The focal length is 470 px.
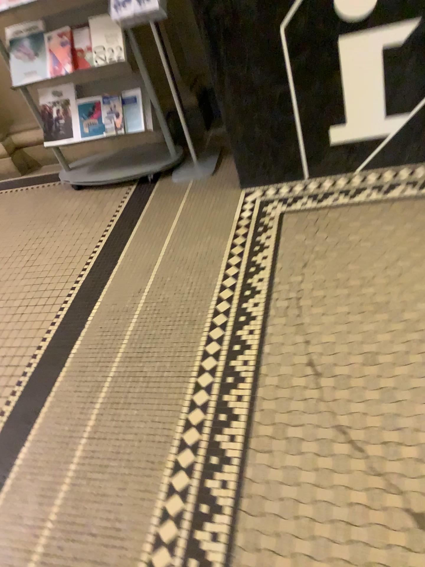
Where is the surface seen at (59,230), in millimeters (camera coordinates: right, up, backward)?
(-776, 241, -2393)

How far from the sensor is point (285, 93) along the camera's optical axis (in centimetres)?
185

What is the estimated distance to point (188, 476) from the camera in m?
1.23

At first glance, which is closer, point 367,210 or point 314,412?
point 314,412

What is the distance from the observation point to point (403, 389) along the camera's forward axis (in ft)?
3.99

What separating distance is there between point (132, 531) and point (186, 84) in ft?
7.70

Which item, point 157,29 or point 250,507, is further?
point 157,29

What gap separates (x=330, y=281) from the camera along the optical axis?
1.57m

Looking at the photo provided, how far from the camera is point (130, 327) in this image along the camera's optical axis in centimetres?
171

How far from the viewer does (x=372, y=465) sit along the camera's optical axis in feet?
3.64

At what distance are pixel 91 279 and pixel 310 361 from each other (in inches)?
40.8

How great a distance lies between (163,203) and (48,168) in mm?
1070

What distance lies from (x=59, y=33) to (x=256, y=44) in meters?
1.03

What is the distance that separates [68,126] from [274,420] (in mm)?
1890

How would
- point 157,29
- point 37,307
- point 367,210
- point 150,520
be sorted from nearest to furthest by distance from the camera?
point 150,520 → point 367,210 → point 37,307 → point 157,29

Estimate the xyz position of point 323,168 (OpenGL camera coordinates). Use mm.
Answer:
(484, 472, -2023)

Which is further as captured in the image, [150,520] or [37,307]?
[37,307]

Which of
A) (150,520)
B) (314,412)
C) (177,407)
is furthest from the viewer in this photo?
(177,407)

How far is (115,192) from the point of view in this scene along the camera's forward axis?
251 centimetres

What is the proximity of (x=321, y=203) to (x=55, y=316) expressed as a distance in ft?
3.82

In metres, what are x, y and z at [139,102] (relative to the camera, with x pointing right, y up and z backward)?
(-0.36, 0.88, -2.34)

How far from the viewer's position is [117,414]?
4.73 ft

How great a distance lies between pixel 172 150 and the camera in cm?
252
